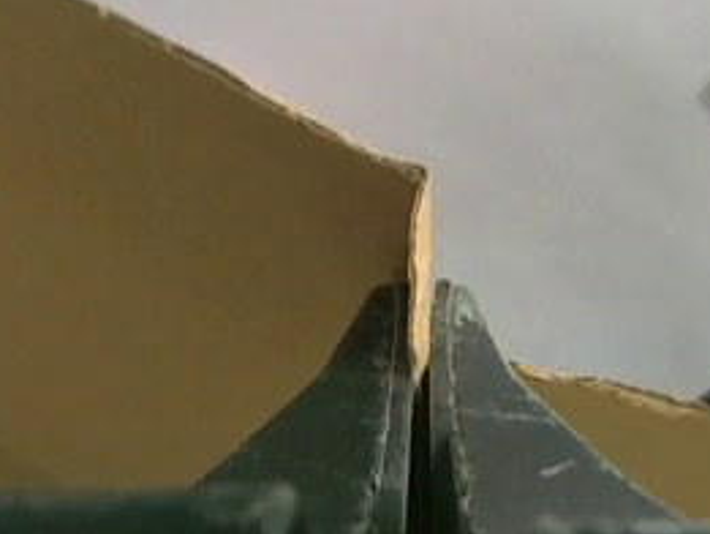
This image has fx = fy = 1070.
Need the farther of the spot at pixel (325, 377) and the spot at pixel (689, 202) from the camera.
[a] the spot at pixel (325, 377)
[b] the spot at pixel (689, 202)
[b] the spot at pixel (689, 202)
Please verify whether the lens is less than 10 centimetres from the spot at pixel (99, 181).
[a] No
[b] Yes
[a] No
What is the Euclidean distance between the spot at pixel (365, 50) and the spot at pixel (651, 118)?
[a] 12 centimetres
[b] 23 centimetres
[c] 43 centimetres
[b] 23 centimetres
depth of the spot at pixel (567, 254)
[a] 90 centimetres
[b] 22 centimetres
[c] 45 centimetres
[a] 90 centimetres
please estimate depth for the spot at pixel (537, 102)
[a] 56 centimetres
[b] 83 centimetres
[b] 83 centimetres
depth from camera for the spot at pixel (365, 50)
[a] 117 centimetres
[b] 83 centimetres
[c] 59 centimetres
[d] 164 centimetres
[b] 83 centimetres
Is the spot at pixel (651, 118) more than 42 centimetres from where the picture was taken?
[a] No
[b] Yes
[b] Yes
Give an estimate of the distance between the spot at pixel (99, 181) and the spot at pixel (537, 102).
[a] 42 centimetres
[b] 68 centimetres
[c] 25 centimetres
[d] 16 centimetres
[b] 68 centimetres
